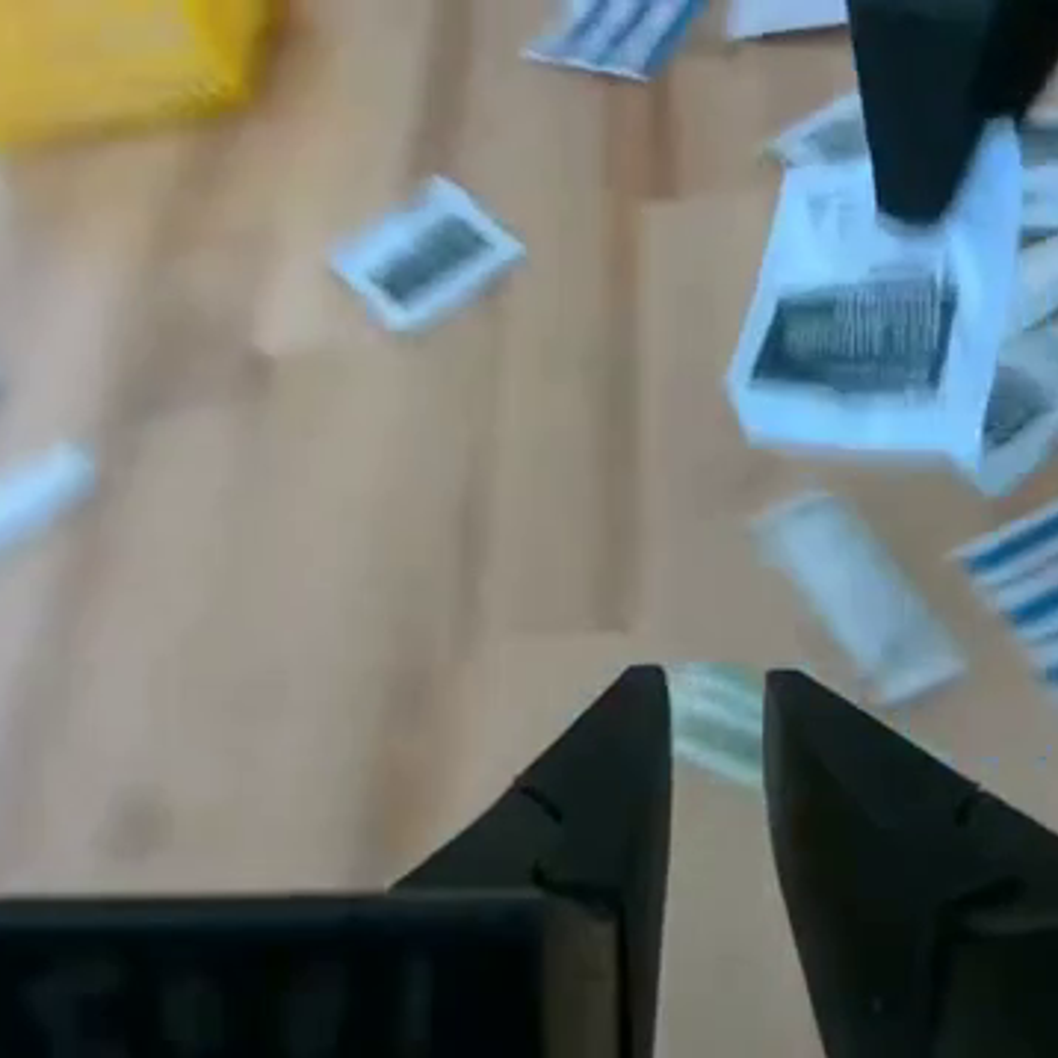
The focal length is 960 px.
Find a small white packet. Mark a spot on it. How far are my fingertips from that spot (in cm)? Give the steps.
Where the fingertips would meet: pixel (718, 707), depth ≈ 11.0 cm
Small white packet: pixel (432, 252), depth ≈ 32.0 cm
Forward = object depth - fingertip depth = 32.0 - 11.0 = 21.0 cm
Right of the fingertips ≈ -7.6 cm
Down from the fingertips ≈ -11.5 cm
Straight-line distance = √(forward² + right² + down²) = √(21.0² + (-7.6)² + (-11.5)²) = 25.1 cm
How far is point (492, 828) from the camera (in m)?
0.068
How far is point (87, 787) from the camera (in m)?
0.246
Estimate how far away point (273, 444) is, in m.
0.292
